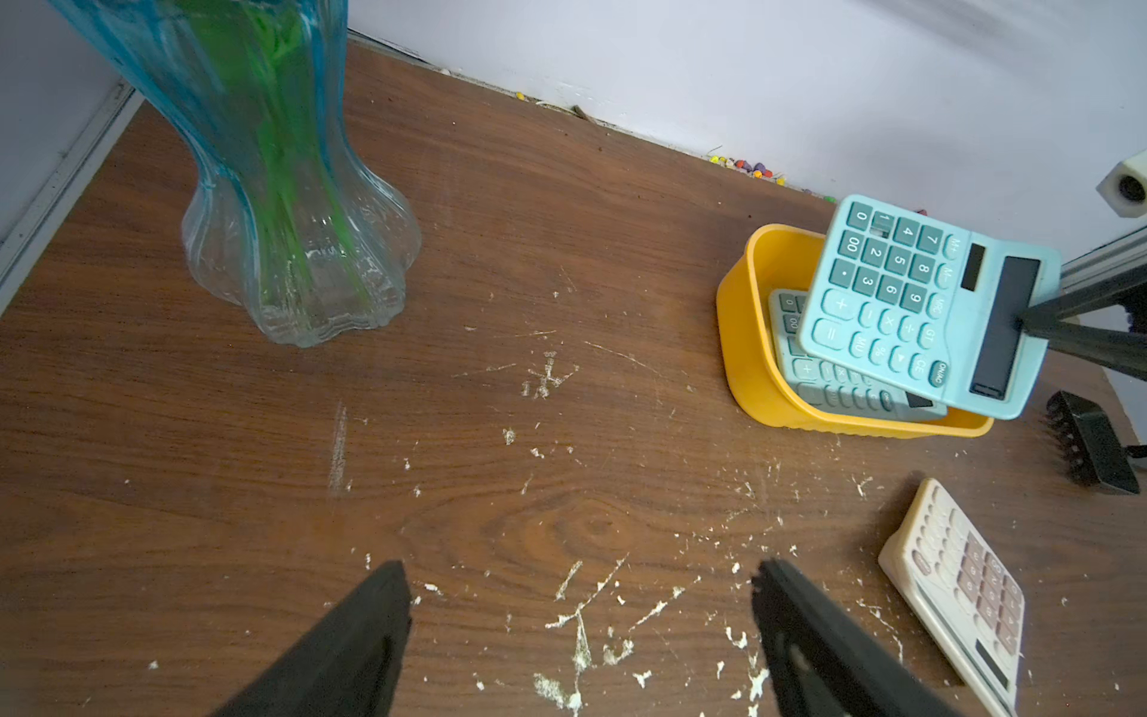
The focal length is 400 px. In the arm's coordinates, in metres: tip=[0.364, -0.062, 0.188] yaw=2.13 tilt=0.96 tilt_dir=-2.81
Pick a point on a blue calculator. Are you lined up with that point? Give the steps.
Blue calculator: pixel (899, 297)
Where the gripper would land if it went straight down: (486, 571)
Gap right in the picture: about 0.259 m
Gap up in the picture: about 0.162 m
Picture right, in the arm's axes = (cos(yaw), sin(yaw)) = (cos(2.13), sin(2.13)) = (-0.531, 0.848)
Picture up, in the arm's axes = (-sin(yaw), cos(yaw)) = (-0.848, -0.531)
Move = gap right * picture right + gap up * picture up = 0.259 * (-0.531, 0.848) + 0.162 * (-0.848, -0.531) = (-0.275, 0.134) m
New position = tip + move = (0.364, -0.062) + (-0.275, 0.134) = (0.089, 0.072) m
Length of the move = sqrt((-0.275)^2 + 0.134^2) = 0.306 m
Lined up (within 0.02 m)? 0.306 >= 0.02, so no
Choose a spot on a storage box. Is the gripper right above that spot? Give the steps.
Storage box: pixel (745, 361)
Where the gripper would land if it went straight down: (486, 571)
Gap right in the picture: about 0.183 m
Gap up in the picture: about 0.138 m
Picture right, in the arm's axes = (cos(yaw), sin(yaw)) = (cos(2.13), sin(2.13)) = (-0.531, 0.848)
Picture up, in the arm's axes = (-sin(yaw), cos(yaw)) = (-0.848, -0.531)
Move = gap right * picture right + gap up * picture up = 0.183 * (-0.531, 0.848) + 0.138 * (-0.848, -0.531) = (-0.214, 0.082) m
New position = tip + move = (0.364, -0.062) + (-0.214, 0.082) = (0.150, 0.020) m
Length of the move = sqrt((-0.214)^2 + 0.082^2) = 0.229 m
Lined up (within 0.02 m)? 0.229 >= 0.02, so no
